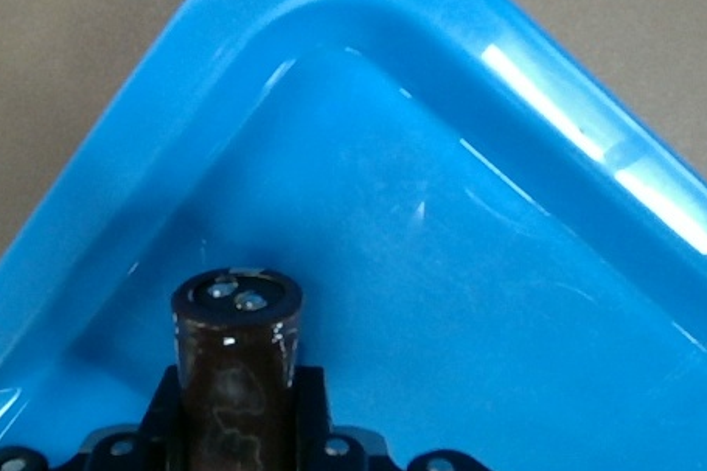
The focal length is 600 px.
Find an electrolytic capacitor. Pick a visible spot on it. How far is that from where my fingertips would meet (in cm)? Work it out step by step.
Where the fingertips would meet: pixel (243, 422), depth ≈ 16.4 cm
Electrolytic capacitor: pixel (233, 406), depth ≈ 13.0 cm
Ahead = object depth − fingertip depth = 13.0 − 16.4 = -3.4 cm
Right of the fingertips ≈ 0.0 cm
Down from the fingertips ≈ -1.7 cm
Distance = √(ahead² + right² + down²) = √((-3.4)² + 0.0² + (-1.7)²) = 3.8 cm
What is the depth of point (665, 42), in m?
0.14
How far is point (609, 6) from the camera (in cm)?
13.5
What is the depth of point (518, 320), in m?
0.16
